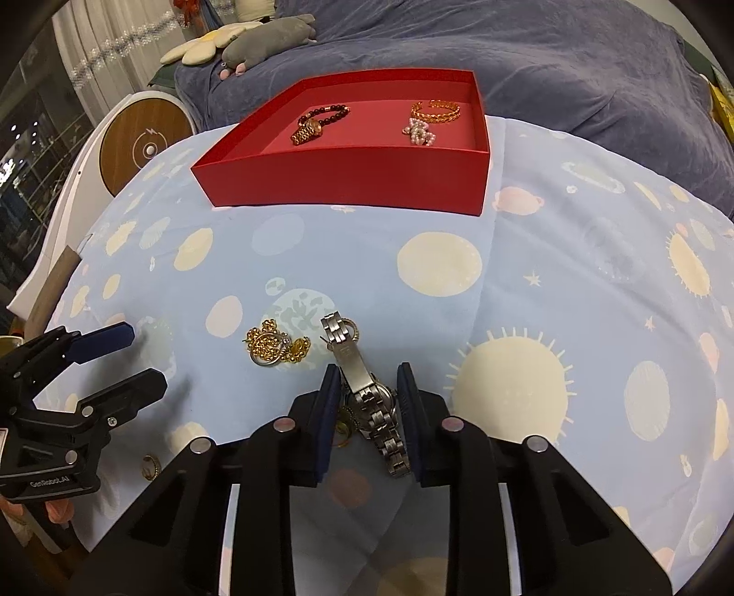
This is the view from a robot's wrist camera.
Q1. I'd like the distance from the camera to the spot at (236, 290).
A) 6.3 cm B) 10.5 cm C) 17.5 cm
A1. C) 17.5 cm

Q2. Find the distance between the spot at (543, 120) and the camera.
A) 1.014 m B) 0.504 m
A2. B) 0.504 m

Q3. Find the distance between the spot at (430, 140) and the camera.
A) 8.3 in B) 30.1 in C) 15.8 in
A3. A) 8.3 in

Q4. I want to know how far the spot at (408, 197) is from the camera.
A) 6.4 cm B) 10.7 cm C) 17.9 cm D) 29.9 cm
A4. C) 17.9 cm

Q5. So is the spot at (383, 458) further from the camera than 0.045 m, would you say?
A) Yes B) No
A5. A) Yes

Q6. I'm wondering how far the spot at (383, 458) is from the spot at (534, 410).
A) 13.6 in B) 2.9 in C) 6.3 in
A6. B) 2.9 in

